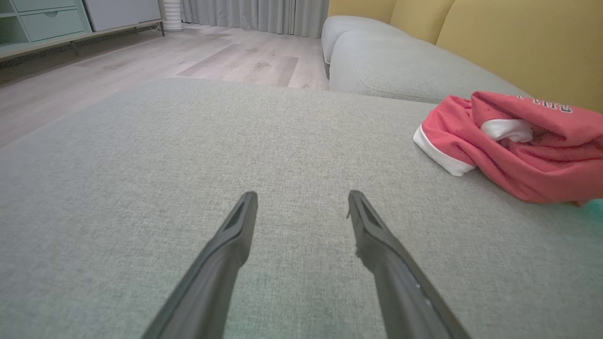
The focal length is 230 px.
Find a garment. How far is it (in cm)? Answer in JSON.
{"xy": [518, 160], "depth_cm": 17.6}
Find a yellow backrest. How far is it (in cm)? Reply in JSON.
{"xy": [518, 42], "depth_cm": 78.1}
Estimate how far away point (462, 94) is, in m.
0.564
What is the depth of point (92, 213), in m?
0.154
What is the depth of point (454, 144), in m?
0.205
